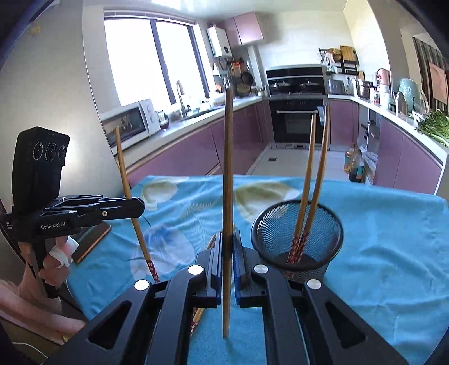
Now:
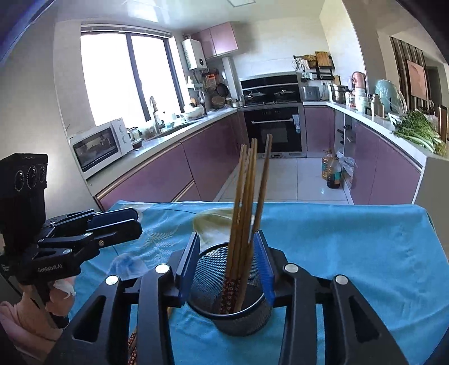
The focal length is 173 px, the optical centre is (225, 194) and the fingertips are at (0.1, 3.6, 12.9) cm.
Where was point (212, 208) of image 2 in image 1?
[255, 181]
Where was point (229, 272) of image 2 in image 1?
[298, 227]
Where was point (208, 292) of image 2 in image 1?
[271, 246]
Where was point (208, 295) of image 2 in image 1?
[272, 248]
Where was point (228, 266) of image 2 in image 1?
[297, 221]
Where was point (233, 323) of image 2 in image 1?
[300, 274]
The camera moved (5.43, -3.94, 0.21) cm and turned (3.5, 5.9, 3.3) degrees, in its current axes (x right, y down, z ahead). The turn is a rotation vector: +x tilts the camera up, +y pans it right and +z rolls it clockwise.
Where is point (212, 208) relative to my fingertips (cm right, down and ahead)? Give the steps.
Same point in image 1: (255, 181)
Lens distortion: small
With the camera's turn undone = (255, 181) rotated by (-3.5, -5.9, -3.3) degrees = (236, 191)
Shift in x = 236 - 212 = 24 px
Pixels from centre = 236 - 225 = 11 px
Depth = (focal length * move right - pixels from centre * move ahead) / shift = (173 * 5.43 - 11 * 0.21) / 24 = (939.39 - 2.31) / 24 = 937.08 / 24 = 39.0 cm
Right of the camera = (x - centre x) * depth / focal length = (212 - 225) * 39.0 / 173 = -2.9 cm
Down from the camera = (y - centre y) * depth / focal length = (208 - 194) * 39.0 / 173 = 3.2 cm
From the fingertips = (right, down, depth) - fingertips = (-2.9, 3.2, 39.0) - (0.1, 3.6, 12.9) = (-3.0, -0.4, 26.1) cm
Between the fingers? no
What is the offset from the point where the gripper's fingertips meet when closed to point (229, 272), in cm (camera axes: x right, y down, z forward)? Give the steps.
Same point in image 1: (298, 227)
Lens distortion: too large to triangulate
Estimated depth: about 16.7 cm
Right of the camera: about 0.5 cm
Down from the camera: about 8.1 cm
From the fingertips = (right, down, depth) - fingertips = (0.5, 8.1, 16.7) - (0.1, 3.6, 12.9) = (0.4, 4.5, 3.8) cm
Between the fingers? no
